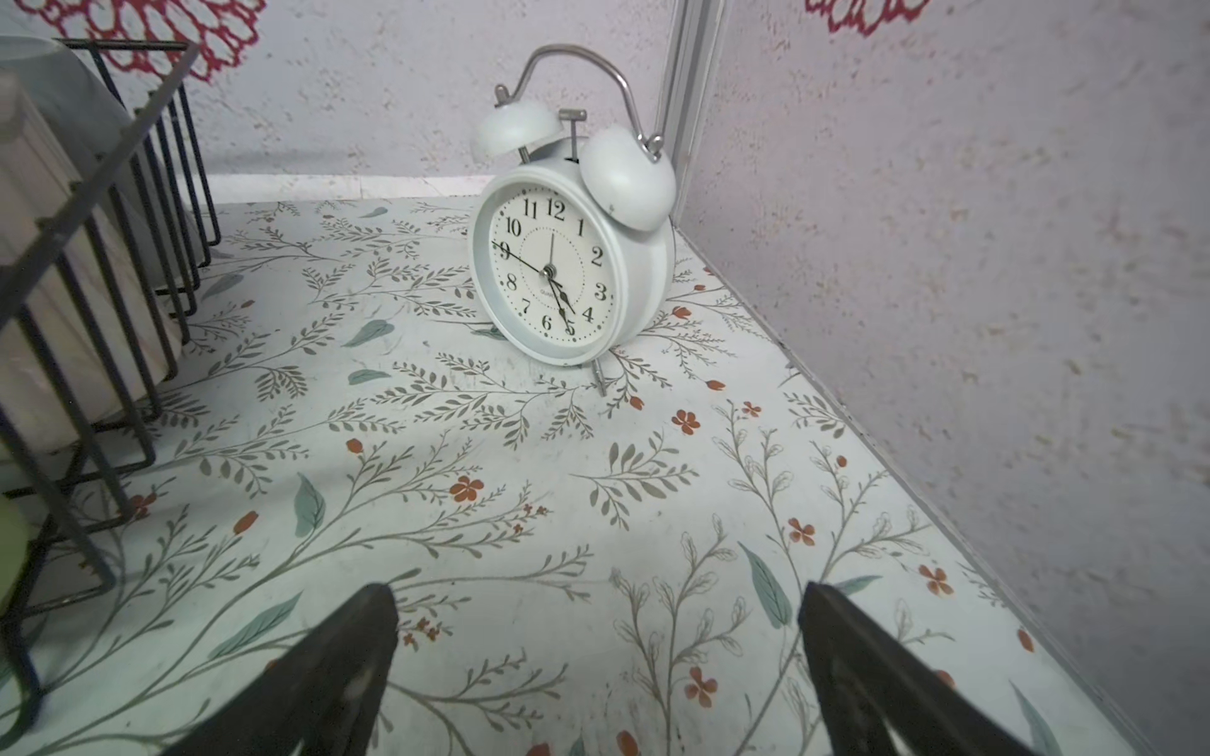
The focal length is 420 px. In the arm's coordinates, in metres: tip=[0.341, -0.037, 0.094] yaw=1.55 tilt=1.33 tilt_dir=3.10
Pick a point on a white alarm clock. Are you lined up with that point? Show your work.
White alarm clock: at (573, 247)
Going straight down, the gripper lands at: (584, 718)
Offset right in the image ≈ -0.016 m
Offset up in the image ≈ 0.169 m
Image right, in the arm's axes = (cos(yaw), sin(yaw)) = (cos(1.55), sin(1.55)) = (0.021, 1.000)
Image up, in the arm's axes = (-sin(yaw), cos(yaw)) = (-1.000, 0.021)
Move = offset right × image right + offset up × image up = -0.016 × (0.021, 1.000) + 0.169 × (-1.000, 0.021) = (-0.169, -0.012) m
New position = tip + move = (0.341, -0.037) + (-0.169, -0.012) = (0.172, -0.049) m
Distance to move = √((-0.169)² + (-0.012)²) = 0.169 m
Lined up (within 0.02 m)? 0.169 ≥ 0.02, so no
